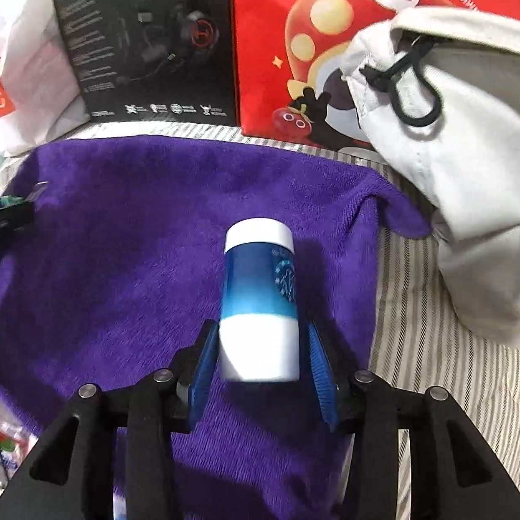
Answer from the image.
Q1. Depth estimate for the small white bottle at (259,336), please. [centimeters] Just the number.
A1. 9.8

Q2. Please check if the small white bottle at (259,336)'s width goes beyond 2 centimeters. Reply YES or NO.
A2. YES

